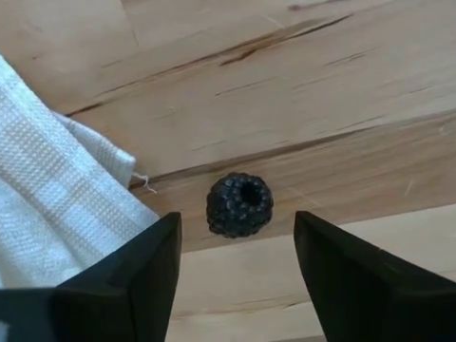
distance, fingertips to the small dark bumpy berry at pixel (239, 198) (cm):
1
